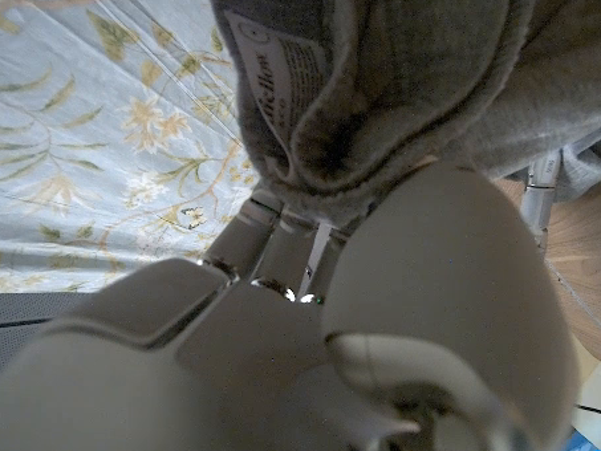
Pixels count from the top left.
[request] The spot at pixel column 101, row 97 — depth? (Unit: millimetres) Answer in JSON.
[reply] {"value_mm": 461}
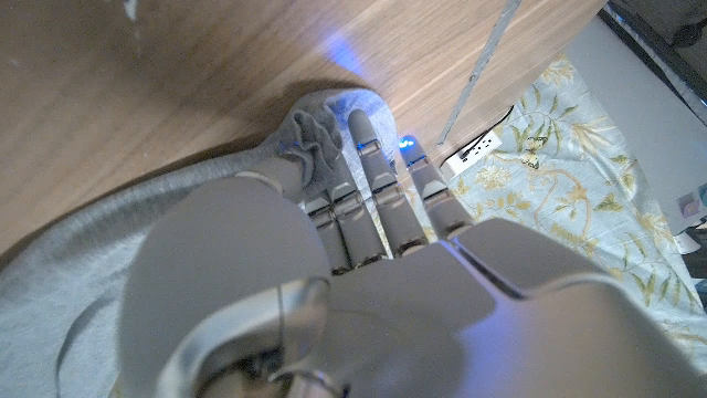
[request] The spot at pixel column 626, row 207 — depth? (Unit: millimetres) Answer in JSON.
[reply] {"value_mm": 608}
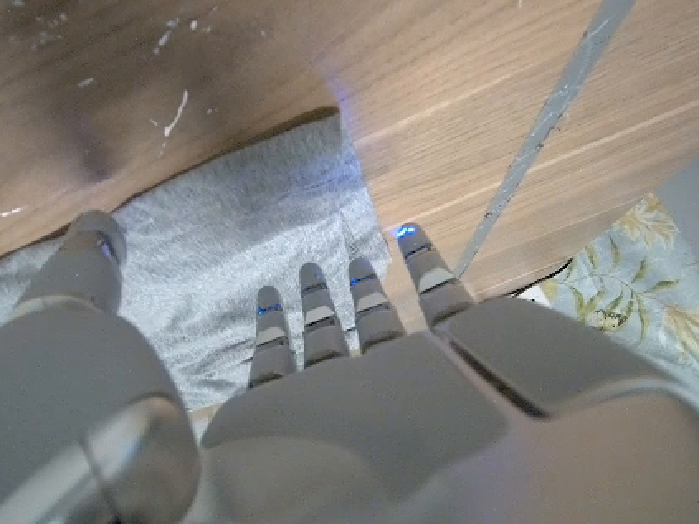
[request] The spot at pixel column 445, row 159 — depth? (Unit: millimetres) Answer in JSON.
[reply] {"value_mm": 243}
